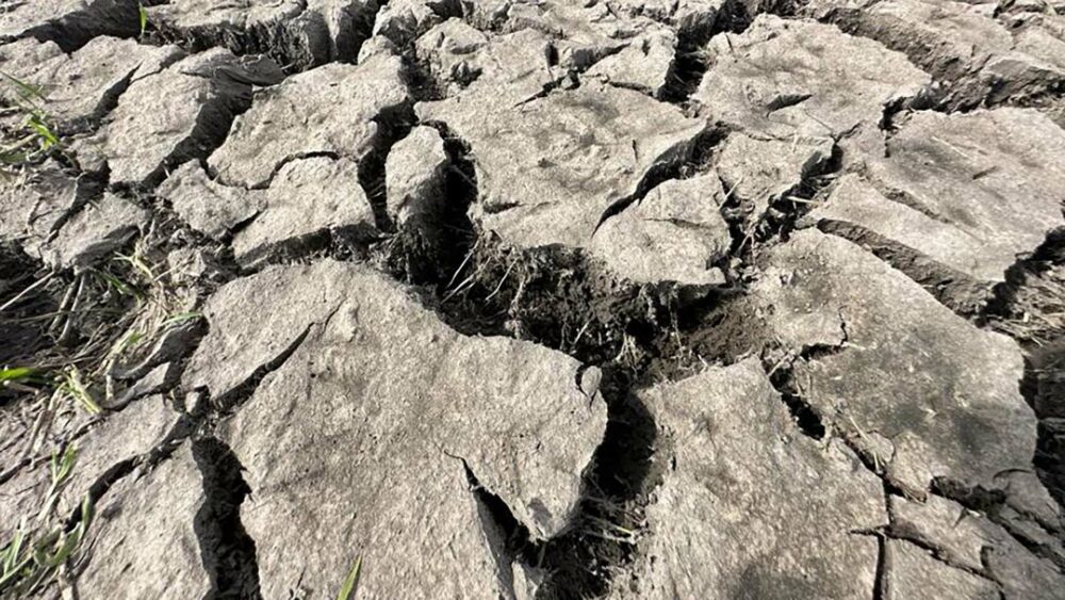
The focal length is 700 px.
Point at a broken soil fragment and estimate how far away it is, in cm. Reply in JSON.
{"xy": [564, 158], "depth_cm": 60.7}
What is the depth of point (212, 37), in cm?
76.4
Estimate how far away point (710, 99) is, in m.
0.646
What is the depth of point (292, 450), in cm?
47.1
